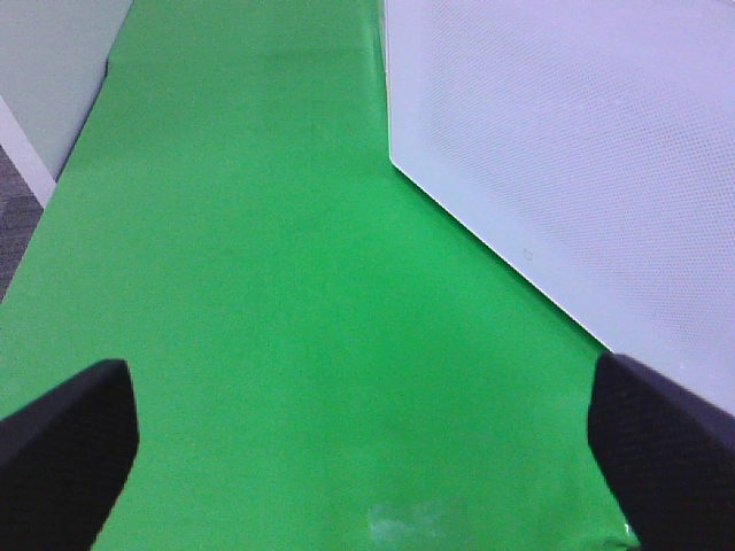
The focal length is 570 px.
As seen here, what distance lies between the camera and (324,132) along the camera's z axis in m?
0.611

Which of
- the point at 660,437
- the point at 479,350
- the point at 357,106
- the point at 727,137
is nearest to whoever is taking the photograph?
the point at 660,437

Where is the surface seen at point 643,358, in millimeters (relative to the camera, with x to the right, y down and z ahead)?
(183, 71, 376)

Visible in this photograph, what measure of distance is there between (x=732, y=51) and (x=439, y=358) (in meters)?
0.258

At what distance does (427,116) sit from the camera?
47.1 cm

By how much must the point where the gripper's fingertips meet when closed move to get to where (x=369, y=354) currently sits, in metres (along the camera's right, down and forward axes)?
(0.003, 0.045, 0.300)

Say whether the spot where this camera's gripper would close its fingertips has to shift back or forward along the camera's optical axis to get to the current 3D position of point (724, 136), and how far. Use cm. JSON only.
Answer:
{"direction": "forward", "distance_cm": 14.0}

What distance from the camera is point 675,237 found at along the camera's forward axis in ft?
1.018

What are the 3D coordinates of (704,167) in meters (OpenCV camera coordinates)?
(0.164, -0.040, 0.277)

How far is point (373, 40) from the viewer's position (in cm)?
73.6

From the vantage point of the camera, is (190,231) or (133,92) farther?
(133,92)

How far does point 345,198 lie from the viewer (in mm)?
539

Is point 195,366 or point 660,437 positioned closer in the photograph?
point 660,437

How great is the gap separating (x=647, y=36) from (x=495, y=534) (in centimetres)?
27.9

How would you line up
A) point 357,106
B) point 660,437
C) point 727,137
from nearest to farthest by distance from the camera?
1. point 660,437
2. point 727,137
3. point 357,106

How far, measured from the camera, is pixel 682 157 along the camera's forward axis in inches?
11.22

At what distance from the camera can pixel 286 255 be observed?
49.4 cm

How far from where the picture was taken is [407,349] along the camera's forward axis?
1.379 ft

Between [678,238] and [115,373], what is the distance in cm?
29.6

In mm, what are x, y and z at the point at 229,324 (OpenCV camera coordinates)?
(-107, 58, 448)

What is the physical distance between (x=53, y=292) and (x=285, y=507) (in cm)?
28.1

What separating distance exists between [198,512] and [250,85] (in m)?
0.493

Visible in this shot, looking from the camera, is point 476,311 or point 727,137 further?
point 476,311

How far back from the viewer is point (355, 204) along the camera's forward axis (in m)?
0.532

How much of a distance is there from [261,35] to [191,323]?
1.543ft

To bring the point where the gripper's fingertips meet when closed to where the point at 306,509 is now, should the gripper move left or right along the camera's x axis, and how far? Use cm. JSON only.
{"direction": "left", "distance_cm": 3.6}

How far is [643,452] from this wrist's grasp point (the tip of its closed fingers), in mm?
53
